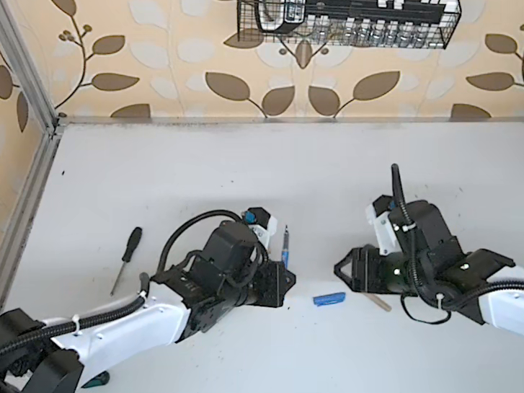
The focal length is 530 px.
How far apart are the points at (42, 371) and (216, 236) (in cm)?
28.1
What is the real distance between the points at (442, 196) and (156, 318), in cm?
70.6
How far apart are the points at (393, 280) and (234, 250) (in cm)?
23.1
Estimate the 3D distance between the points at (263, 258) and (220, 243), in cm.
10.3
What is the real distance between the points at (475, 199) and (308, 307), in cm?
42.5
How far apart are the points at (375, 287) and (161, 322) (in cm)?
33.5
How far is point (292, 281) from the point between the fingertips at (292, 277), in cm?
1.5
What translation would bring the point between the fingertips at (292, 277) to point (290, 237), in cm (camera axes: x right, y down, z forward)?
-0.4, -6.6, 0.1
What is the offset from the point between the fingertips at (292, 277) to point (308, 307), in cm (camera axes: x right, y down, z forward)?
3.2, 6.5, 6.4
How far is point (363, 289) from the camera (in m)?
0.763
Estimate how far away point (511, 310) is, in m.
0.562
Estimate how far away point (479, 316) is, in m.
0.612
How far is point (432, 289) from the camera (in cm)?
65.0
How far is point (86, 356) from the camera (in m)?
0.477
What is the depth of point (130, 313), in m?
0.551
